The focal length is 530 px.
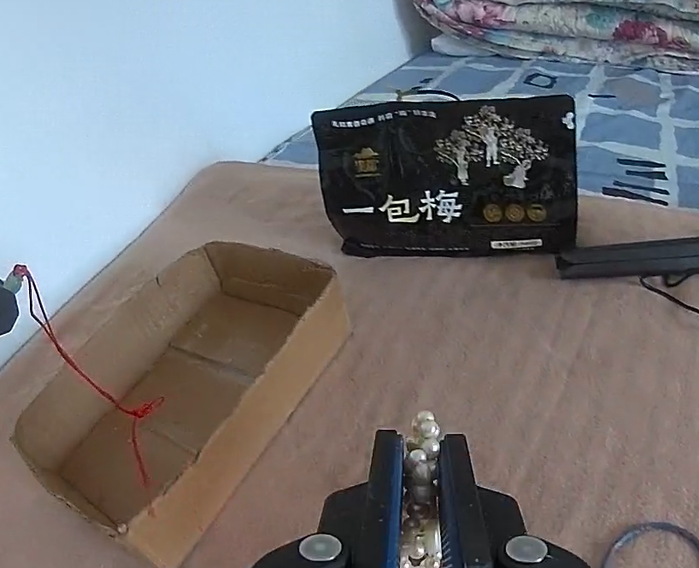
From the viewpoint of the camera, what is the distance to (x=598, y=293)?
1.356 feet

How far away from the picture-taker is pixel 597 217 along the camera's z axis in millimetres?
487

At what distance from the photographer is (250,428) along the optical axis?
33.8 centimetres

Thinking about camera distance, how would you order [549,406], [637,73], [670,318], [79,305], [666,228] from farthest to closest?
[637,73] > [79,305] > [666,228] > [670,318] > [549,406]

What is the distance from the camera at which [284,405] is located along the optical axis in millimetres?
372

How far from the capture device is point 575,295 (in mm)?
417

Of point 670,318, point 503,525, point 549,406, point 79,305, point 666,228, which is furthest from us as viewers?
point 79,305

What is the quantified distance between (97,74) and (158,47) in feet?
0.34

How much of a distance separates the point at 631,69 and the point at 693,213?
0.59 metres

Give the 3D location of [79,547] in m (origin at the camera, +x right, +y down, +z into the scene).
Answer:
(-0.209, 0.192, 0.323)

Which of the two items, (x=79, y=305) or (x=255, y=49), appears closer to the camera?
(x=79, y=305)

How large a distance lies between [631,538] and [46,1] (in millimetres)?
746

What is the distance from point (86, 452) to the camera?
0.39m

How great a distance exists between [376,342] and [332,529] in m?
0.34

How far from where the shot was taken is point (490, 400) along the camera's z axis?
0.36 m

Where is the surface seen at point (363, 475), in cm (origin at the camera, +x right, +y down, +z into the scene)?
(0.8, 12.6, 33.1)

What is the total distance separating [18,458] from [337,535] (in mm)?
460

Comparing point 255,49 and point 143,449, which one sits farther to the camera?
point 255,49

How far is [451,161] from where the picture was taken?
1.480ft

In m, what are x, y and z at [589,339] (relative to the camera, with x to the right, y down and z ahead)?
(0.185, 0.042, 0.377)

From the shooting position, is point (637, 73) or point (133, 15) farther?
point (637, 73)

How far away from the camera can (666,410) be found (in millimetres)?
309

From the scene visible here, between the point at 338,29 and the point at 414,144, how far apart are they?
611 mm
